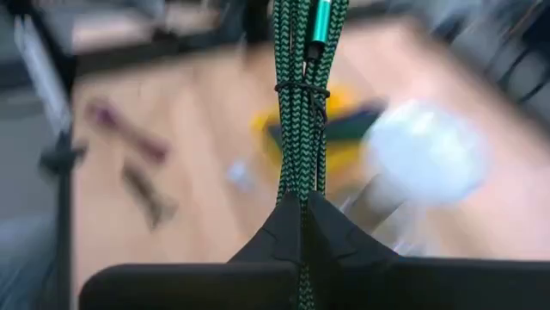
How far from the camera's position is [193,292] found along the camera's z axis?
0.117ft

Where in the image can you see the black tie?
(301, 184)

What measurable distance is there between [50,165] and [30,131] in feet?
0.269

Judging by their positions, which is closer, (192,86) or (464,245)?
(464,245)

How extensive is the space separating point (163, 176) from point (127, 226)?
7.8 centimetres

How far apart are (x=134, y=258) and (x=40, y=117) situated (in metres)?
0.294

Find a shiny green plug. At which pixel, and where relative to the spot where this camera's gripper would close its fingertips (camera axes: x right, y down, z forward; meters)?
(320, 21), offset (0.007, -0.070, -0.002)

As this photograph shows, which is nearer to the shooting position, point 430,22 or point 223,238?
point 223,238

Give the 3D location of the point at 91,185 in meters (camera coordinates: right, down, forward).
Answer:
(-0.247, 0.040, 0.375)

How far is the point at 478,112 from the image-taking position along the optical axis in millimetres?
484

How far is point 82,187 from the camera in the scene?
373mm

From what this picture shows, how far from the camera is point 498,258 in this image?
34.3 centimetres

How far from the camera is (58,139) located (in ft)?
1.347

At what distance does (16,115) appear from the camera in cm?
43.9

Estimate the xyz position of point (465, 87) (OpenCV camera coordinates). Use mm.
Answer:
(360, -129, 519)

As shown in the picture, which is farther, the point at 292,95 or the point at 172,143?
the point at 172,143

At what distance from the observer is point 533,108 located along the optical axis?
47.9cm

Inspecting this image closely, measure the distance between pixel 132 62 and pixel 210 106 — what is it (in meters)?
0.181

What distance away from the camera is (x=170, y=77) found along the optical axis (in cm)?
49.8
